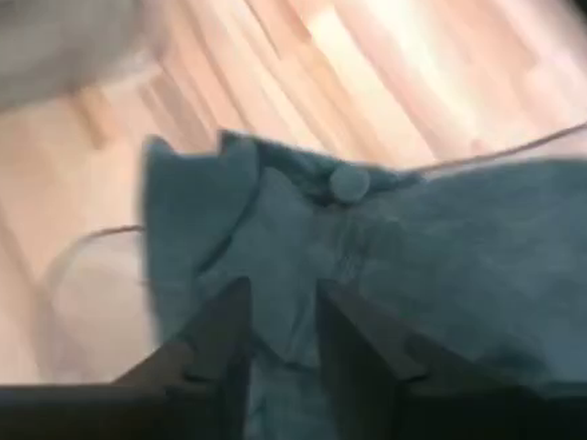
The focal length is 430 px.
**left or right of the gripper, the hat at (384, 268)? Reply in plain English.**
With the gripper as reference, the hat at (384, 268) sits to the right.

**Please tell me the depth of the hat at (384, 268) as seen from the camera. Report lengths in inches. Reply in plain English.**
The depth of the hat at (384, 268) is 6.0 inches.

